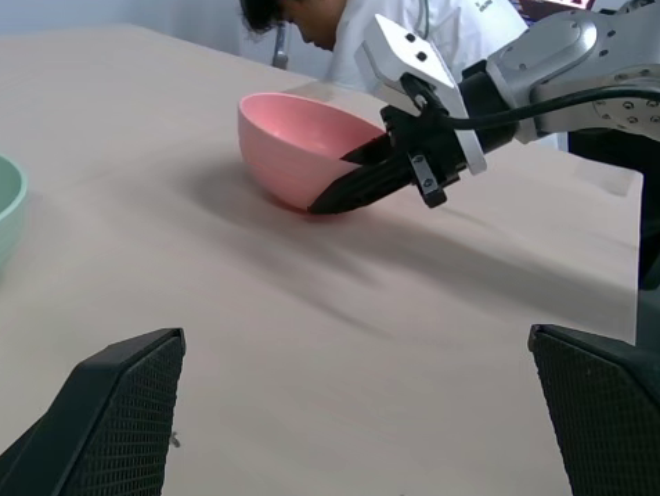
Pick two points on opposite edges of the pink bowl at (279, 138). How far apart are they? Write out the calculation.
Physical size: about 8.7 cm
Opposite edges: (240, 119), (346, 172)
Size in the image = sqrt((346 - 240)^2 + (172 - 119)^2) = 119 px
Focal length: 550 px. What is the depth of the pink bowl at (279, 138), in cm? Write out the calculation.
Distance from the camera = focal length * physical size / size in the image = 550 * 8.7 / 119 = 40.2 cm
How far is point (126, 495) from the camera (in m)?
0.072
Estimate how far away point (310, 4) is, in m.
0.982
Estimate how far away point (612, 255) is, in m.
0.466
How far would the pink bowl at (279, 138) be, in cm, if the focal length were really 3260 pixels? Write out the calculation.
Distance from the camera = focal length * physical size / size in the image = 3260 * 8.7 / 119 = 238.3 cm
